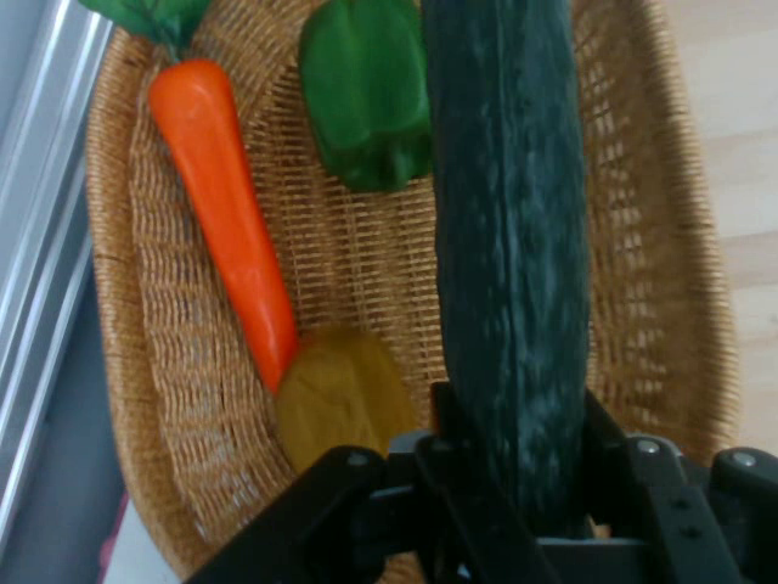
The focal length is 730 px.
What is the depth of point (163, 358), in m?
0.353
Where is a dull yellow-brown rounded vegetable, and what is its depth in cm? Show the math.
Pixel: (342, 391)
Edge pixels: (273, 407), (403, 380)
Size in pixels = sqrt((403 - 273)^2 + (407 - 380)^2) = 133 px
Physical size: about 6.3 cm
Depth = focal length * physical size / size in pixels = 730 * 6.3 / 133 = 34.6 cm
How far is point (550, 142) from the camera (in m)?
0.137
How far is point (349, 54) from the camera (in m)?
0.321
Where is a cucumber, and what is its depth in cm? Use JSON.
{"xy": [511, 245], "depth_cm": 13.7}
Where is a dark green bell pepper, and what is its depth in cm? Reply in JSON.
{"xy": [364, 90], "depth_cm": 32.0}
